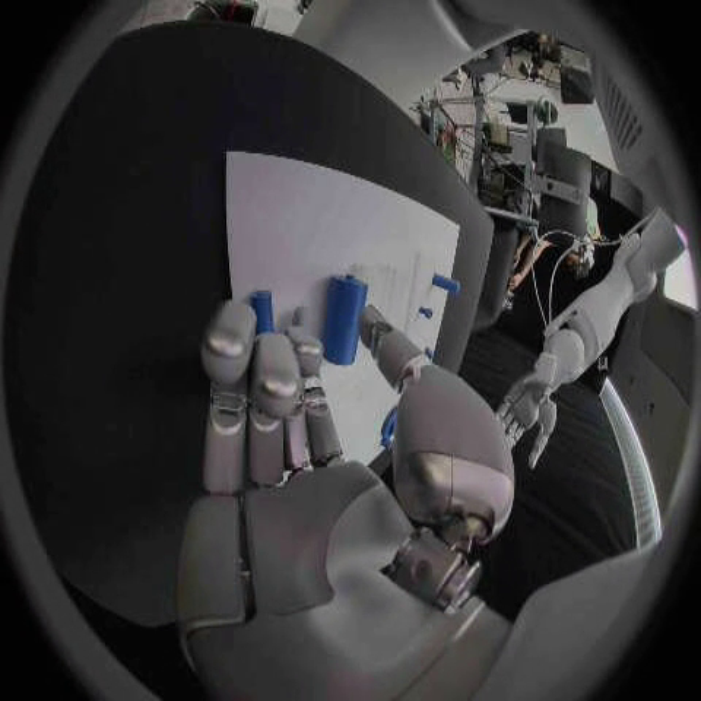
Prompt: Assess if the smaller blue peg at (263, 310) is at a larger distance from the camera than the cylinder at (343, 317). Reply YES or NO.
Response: NO

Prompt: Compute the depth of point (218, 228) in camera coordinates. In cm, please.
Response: approx. 9.9 centimetres

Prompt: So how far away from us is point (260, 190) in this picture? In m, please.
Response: approx. 0.103 metres

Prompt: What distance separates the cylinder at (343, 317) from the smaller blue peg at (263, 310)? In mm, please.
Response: approx. 70 millimetres

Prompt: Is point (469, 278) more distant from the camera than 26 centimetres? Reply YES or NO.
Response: YES

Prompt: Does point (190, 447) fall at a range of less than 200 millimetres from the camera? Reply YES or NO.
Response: YES

